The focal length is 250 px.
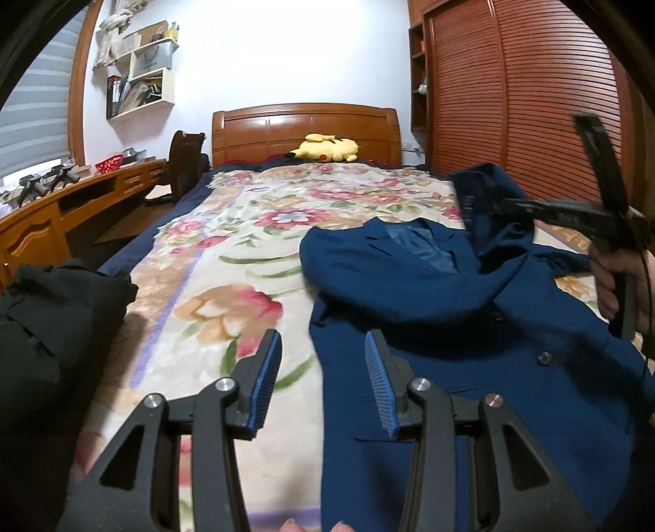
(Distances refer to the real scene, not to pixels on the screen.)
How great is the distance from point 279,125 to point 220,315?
1.757 meters

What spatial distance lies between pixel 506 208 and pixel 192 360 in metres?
0.391

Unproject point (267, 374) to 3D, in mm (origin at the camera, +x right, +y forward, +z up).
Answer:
(-22, 87, -38)

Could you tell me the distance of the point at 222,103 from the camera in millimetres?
1510

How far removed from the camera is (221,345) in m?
0.268

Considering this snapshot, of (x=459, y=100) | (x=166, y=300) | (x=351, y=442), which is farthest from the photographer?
(x=459, y=100)

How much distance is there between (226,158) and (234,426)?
75.66 inches

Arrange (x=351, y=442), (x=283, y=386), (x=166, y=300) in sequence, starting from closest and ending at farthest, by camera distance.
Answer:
(x=351, y=442)
(x=283, y=386)
(x=166, y=300)

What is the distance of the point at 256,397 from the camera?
71mm

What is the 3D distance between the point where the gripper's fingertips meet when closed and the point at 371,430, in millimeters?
99

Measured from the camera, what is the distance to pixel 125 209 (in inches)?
44.91

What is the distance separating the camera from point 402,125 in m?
1.855

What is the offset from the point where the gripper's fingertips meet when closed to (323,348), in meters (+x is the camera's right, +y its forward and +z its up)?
(-0.002, 0.122, -0.044)

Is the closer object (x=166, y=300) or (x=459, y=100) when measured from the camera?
(x=166, y=300)

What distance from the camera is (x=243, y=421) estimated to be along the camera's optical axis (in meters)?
0.062

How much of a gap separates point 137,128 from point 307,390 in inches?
92.53

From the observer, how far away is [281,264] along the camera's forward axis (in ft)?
1.454

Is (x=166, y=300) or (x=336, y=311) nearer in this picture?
(x=336, y=311)

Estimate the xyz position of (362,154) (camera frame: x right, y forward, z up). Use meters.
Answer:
(0.282, 1.786, 0.912)

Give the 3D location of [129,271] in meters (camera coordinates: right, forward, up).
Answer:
(-0.421, 0.420, 0.001)

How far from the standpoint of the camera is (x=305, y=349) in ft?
0.882

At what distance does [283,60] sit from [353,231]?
183.9 cm

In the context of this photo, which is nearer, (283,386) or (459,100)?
(283,386)

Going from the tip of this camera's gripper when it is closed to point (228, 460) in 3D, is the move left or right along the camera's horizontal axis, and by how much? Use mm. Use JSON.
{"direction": "left", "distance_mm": 23}

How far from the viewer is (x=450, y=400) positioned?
0.065 m

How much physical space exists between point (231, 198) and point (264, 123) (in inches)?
40.26

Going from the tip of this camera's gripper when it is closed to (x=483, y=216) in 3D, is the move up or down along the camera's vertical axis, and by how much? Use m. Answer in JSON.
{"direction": "up", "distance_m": 0.101}
